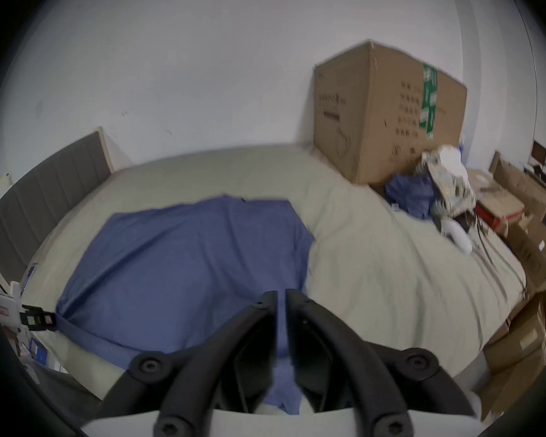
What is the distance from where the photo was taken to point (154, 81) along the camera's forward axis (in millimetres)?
740

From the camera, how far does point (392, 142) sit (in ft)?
1.580

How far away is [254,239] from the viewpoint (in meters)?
0.378

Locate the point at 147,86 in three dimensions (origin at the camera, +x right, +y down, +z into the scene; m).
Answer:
(-0.799, -0.808, 0.747)

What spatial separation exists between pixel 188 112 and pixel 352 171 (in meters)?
0.982

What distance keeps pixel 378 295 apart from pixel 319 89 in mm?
993

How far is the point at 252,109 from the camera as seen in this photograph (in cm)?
93.7

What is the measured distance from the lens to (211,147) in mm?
1052

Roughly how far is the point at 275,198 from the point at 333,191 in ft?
0.612

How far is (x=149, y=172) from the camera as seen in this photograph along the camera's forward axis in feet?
2.693

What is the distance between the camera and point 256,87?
855 mm

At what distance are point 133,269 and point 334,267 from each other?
436 millimetres

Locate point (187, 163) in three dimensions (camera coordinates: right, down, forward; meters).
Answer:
(-0.446, -0.280, 0.850)

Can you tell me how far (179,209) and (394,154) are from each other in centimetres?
72.7

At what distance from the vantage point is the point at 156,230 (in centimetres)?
43.0

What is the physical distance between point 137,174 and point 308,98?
1.089 metres

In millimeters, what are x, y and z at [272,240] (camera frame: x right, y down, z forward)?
(-1, 47, 376)

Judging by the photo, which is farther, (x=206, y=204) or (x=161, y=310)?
(x=206, y=204)

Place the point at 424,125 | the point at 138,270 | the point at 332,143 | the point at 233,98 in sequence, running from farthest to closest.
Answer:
the point at 233,98 > the point at 332,143 > the point at 424,125 > the point at 138,270

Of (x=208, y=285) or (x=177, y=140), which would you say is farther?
(x=177, y=140)

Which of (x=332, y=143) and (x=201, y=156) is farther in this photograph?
(x=201, y=156)

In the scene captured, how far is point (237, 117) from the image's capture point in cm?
95.6

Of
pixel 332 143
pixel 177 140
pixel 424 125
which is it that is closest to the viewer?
pixel 424 125
